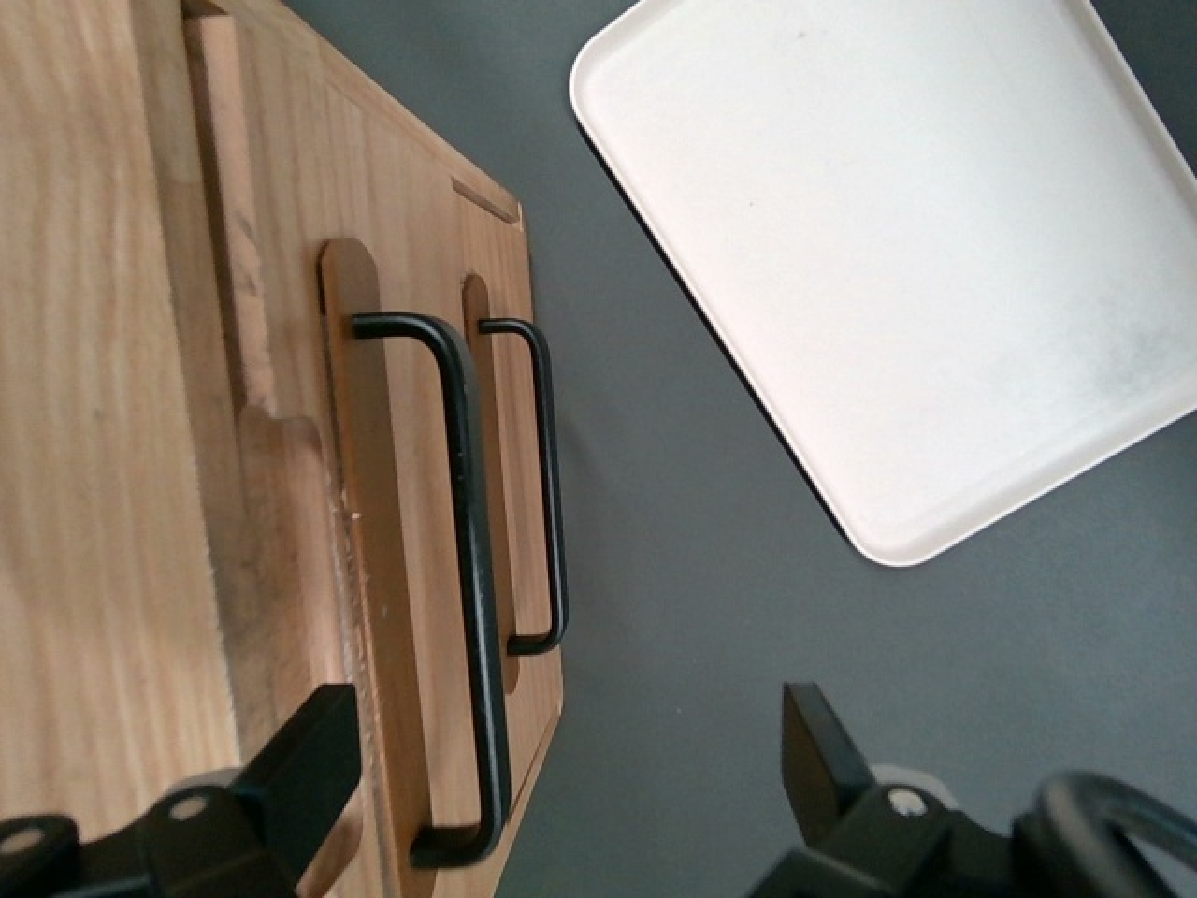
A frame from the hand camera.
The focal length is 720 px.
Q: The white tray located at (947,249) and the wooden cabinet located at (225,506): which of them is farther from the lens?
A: The white tray.
